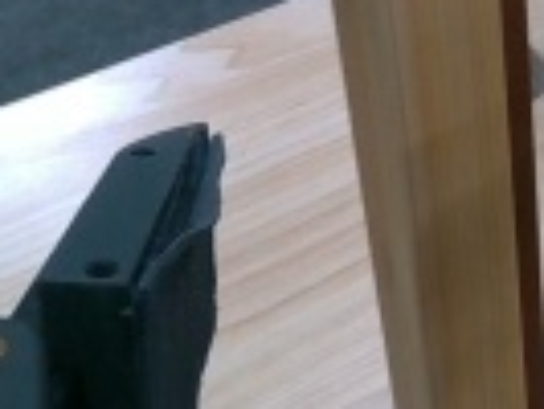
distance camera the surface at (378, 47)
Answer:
114 millimeters.
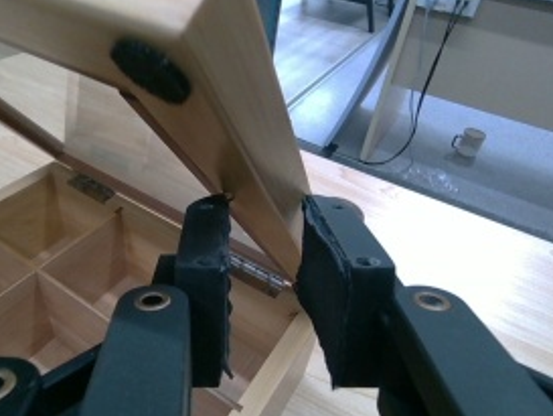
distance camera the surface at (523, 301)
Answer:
387 millimeters.
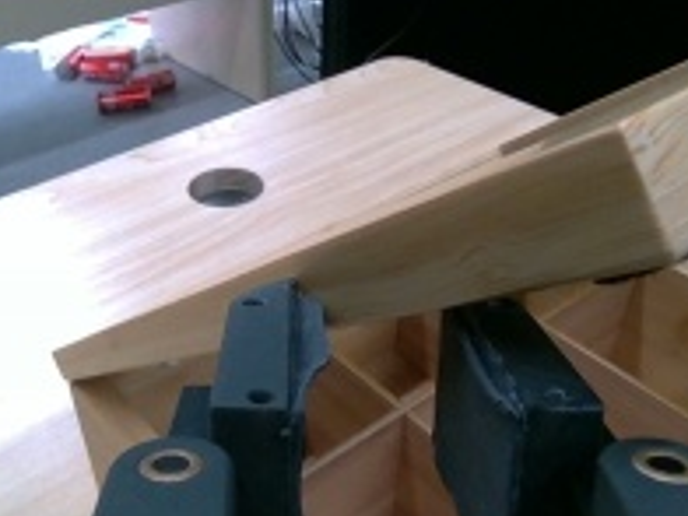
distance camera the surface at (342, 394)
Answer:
274 millimeters.
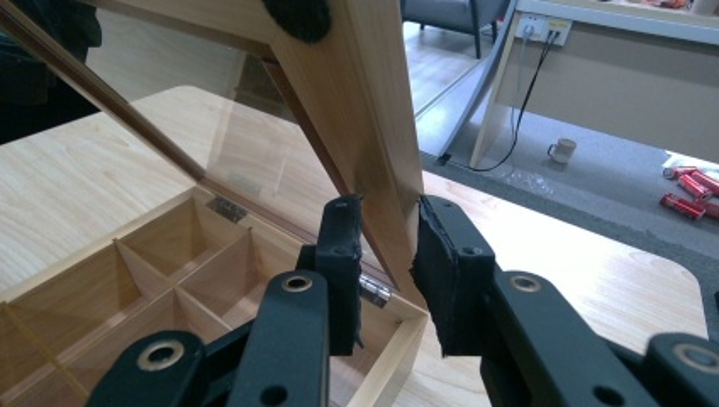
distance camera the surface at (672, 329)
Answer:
327 millimeters.
